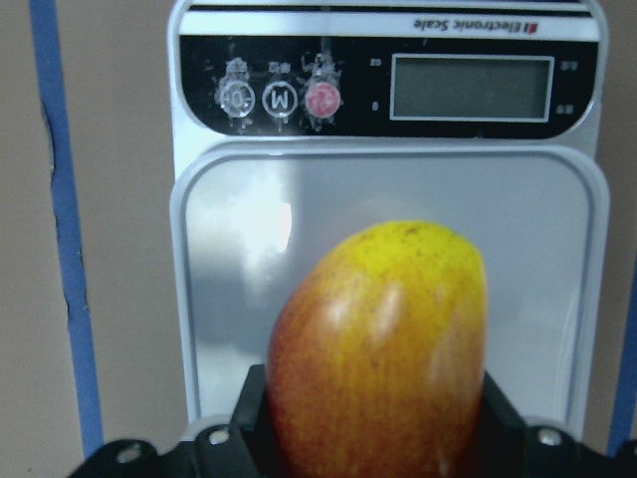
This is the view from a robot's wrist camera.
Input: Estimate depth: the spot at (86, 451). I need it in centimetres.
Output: 20.3 centimetres.
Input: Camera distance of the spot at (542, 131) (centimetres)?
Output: 15.8 centimetres.
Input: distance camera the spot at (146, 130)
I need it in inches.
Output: 6.9 inches.
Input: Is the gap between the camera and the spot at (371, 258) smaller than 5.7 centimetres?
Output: No.
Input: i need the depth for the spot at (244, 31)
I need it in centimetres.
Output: 15.2 centimetres.
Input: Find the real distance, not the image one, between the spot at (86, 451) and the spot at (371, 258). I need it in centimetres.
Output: 16.5 centimetres.
